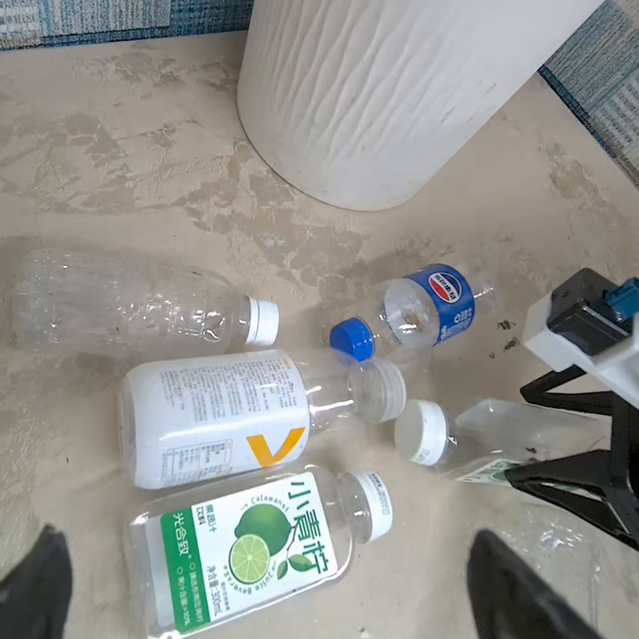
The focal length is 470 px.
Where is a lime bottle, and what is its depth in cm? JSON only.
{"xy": [246, 540], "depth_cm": 25.7}
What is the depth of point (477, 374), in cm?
39.9
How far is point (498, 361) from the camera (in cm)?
41.3
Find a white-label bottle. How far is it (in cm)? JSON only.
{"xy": [222, 414], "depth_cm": 25.5}
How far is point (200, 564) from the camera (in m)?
0.246
